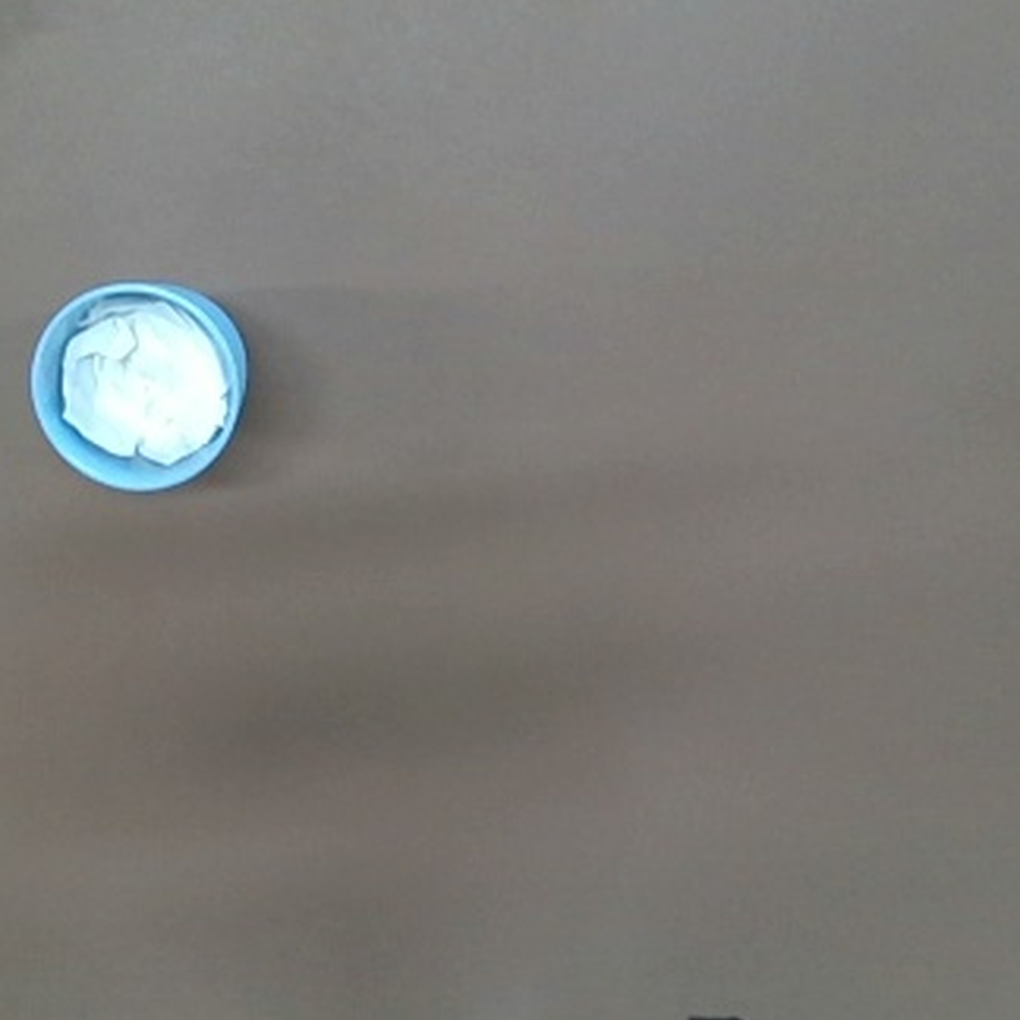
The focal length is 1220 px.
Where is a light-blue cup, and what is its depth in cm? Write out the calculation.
Location: (105, 467)
Edges: (140, 284), (140, 489)
Size in pixels = 489 - 284 = 205 px
Physical size ≈ 7.9 cm
Distance = focal length · physical size / size in pixels = 1220 · 7.9 / 205 = 47.0 cm
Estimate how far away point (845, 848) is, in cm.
64.3
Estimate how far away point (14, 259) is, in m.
0.55
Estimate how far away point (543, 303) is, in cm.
55.6
